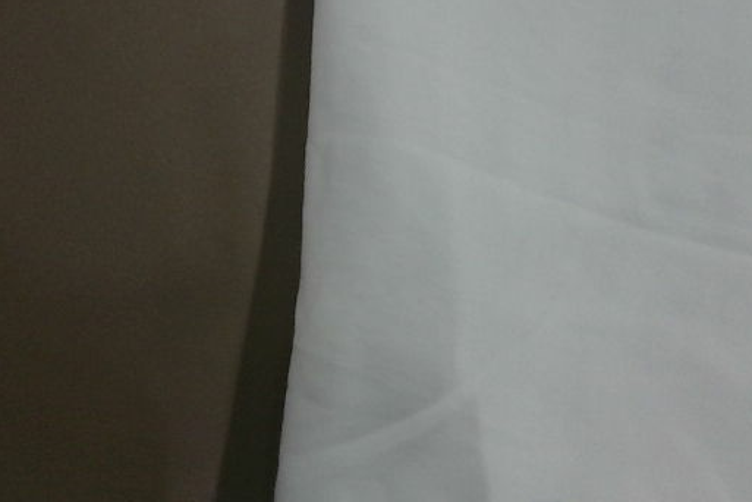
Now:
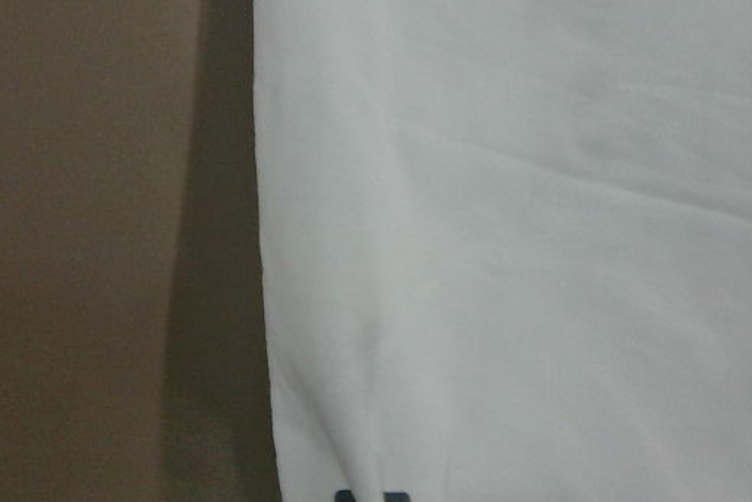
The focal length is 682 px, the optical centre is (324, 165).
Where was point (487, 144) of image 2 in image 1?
[566, 200]
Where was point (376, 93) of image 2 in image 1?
[454, 148]
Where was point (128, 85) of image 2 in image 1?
[208, 144]
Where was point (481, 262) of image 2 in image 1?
[562, 322]
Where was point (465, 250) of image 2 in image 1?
[545, 310]
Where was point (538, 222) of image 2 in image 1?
[618, 280]
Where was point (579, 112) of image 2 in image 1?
[658, 165]
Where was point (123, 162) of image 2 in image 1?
[204, 223]
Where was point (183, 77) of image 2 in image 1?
[263, 134]
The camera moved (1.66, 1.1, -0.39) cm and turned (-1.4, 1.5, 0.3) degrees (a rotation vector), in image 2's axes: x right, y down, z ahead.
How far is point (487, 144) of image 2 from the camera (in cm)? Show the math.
Same point in image 1: (566, 200)
Lens distortion: small
With the camera's turn undone = (566, 200) rotated by (1.4, -1.5, -0.3) degrees = (546, 182)
Disparity in x = 546 - 487 = 59 px
Pixels from centre = 546 - 324 = 222 px
Depth = (focal length · move right - pixels from centre · move ahead) / disparity = (682 · 1.66 - 222 · (-0.39)) / 59 = (1132.12 - (-86.58)) / 59 = 1218.7 / 59 = 20.7 cm
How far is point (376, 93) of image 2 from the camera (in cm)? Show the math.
Same point in image 1: (454, 148)
Lens distortion: small
With the camera's turn undone = (454, 148) rotated by (1.4, -1.5, -0.3) degrees = (436, 131)
Disparity in x = 436 - 376 = 60 px
Pixels from centre = 436 - 324 = 112 px
Depth = (focal length · move right - pixels from centre · move ahead) / disparity = (682 · 1.66 - 112 · (-0.39)) / 60 = (1132.12 - (-43.68)) / 60 = 1175.8 / 60 = 19.6 cm
